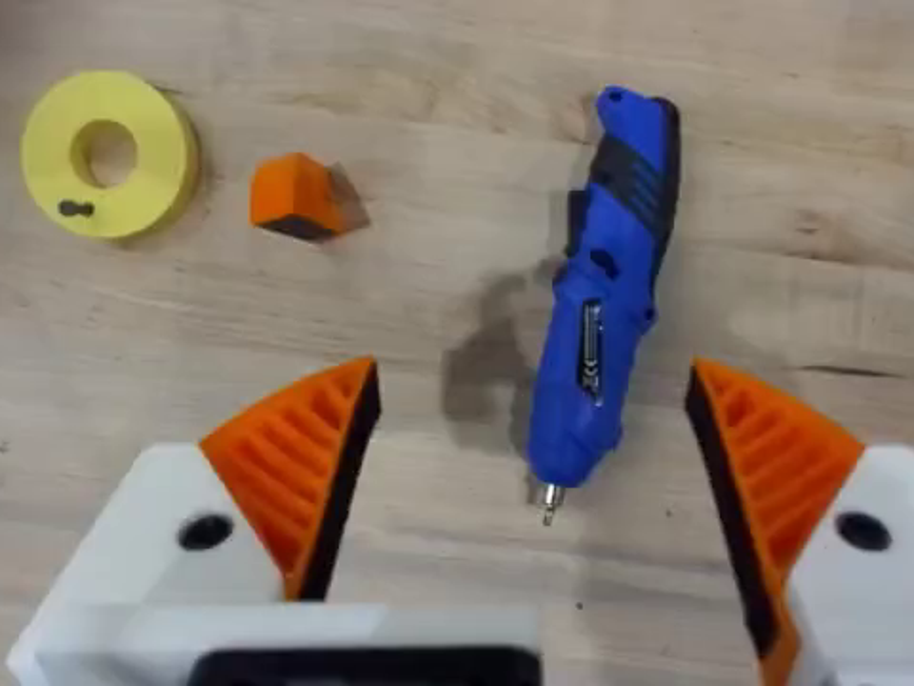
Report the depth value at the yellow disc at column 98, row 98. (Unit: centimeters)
37.0 centimeters

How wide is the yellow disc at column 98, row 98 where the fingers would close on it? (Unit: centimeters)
9.3 centimeters

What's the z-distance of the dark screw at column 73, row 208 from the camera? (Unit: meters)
0.363 meters

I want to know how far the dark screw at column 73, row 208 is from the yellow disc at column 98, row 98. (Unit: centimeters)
6.1 centimeters

